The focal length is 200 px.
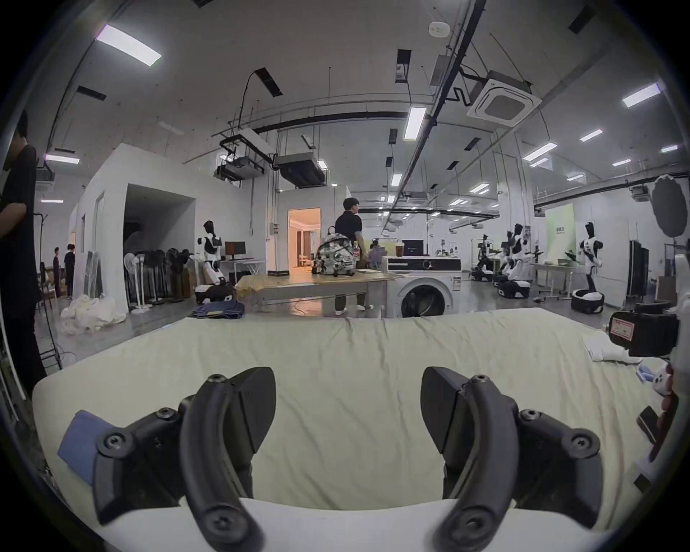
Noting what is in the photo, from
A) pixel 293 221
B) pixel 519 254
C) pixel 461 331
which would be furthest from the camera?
pixel 293 221

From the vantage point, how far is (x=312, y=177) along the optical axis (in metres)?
5.637

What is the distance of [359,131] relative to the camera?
5927 millimetres

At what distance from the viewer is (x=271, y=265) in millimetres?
6348

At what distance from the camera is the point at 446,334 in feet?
2.315

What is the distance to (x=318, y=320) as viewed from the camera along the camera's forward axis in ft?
3.082

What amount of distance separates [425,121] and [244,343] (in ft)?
16.250

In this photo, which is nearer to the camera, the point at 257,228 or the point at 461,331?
the point at 461,331

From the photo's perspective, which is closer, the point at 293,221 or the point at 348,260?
the point at 348,260

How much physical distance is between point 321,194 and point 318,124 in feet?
7.713

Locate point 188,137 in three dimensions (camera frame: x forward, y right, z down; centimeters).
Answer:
(434.2, -513.4, -456.6)

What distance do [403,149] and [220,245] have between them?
7.433m

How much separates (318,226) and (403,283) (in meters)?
5.932

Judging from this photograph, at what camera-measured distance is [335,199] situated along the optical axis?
632.3 cm

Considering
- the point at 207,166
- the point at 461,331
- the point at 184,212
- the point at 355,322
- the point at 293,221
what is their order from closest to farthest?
the point at 461,331 < the point at 355,322 < the point at 184,212 < the point at 207,166 < the point at 293,221

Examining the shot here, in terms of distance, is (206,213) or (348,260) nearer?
(348,260)

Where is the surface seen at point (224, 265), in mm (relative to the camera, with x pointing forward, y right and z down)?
(5033, -3349, -294)

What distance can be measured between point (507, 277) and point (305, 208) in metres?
6.052

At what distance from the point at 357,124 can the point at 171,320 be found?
7.164m

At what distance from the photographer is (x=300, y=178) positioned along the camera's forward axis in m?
5.553

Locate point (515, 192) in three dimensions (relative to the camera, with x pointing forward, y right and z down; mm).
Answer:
(4722, 5496, -2718)

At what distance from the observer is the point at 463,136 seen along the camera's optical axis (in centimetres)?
549.0

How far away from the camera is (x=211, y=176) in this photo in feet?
14.085
